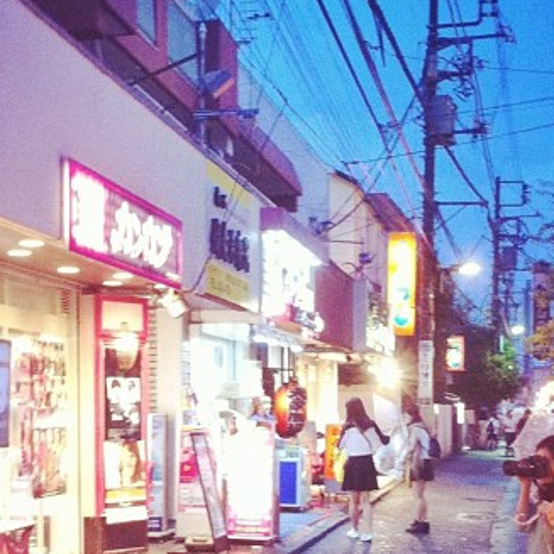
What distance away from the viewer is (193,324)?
1763 cm

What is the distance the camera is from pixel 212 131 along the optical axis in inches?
897

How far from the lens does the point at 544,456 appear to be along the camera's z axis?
250 inches

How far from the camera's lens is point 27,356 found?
12.2 metres

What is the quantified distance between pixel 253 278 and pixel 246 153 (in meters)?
7.55

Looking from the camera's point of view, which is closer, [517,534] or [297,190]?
[517,534]

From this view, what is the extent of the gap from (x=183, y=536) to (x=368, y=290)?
19.9 m

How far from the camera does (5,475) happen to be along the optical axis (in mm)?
11531

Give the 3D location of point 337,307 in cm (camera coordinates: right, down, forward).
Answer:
(154, 78, 2899)

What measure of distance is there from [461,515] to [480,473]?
13.8m

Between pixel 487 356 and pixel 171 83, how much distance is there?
41.2 metres

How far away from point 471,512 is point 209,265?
328 inches

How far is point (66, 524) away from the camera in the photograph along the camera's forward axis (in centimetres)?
1299

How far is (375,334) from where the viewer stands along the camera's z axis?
34.2 metres

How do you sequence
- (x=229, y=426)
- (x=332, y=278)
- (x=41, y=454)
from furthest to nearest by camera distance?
1. (x=332, y=278)
2. (x=229, y=426)
3. (x=41, y=454)

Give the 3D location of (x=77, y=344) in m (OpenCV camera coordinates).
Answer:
(-2.41, 0.81, 13.52)

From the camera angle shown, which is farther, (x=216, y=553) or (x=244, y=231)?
(x=244, y=231)

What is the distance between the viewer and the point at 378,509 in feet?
71.0

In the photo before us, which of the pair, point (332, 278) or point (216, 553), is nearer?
point (216, 553)

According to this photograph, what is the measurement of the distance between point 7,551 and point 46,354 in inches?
140

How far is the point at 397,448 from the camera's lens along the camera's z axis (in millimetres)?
28069

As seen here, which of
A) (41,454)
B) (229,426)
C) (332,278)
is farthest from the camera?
(332,278)

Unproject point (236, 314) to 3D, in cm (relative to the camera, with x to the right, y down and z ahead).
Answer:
(-65, 60, 1813)
